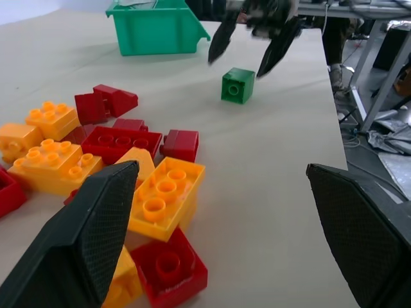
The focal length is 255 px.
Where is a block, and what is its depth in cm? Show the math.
Location: (238, 85)
Edge pixels: (234, 103), (240, 69)
Size in pixels = sqrt((240 - 234)**2 + (103 - 69)**2) = 35 px
Actual size ~ 4.2 cm
Depth = focal length * actual size / size in pixels = 255 * 4.2 / 35 = 30.6 cm
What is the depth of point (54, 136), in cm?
21.9
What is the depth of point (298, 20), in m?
0.282
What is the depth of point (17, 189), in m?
0.173
